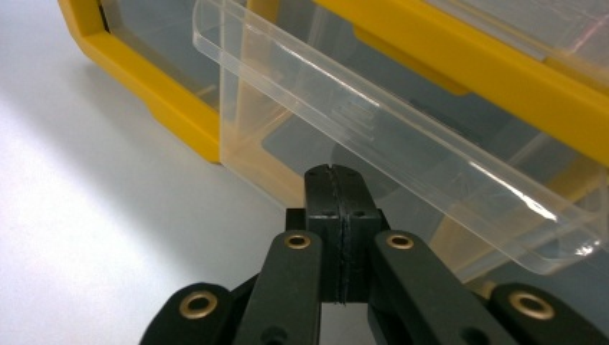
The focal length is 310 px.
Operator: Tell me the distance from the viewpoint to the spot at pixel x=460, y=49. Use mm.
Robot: About 79 millimeters.
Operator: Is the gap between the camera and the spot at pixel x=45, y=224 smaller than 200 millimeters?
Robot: yes
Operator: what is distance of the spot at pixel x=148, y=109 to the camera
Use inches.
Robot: Somewhere near 7.4 inches.
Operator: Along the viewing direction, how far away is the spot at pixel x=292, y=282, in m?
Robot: 0.059 meters, roughly.
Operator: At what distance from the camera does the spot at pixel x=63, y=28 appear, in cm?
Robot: It's about 22.9 centimeters away.
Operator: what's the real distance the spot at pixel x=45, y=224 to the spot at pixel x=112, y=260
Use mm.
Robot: approx 37 millimeters
